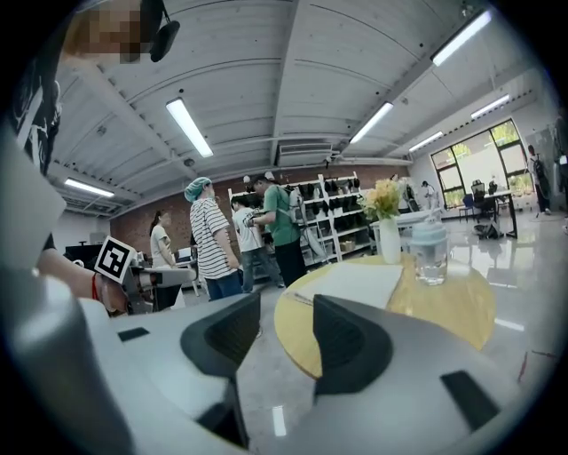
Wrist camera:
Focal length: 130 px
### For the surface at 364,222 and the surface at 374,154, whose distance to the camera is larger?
the surface at 374,154

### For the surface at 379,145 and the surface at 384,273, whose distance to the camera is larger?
the surface at 379,145

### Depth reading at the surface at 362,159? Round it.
3.6 meters

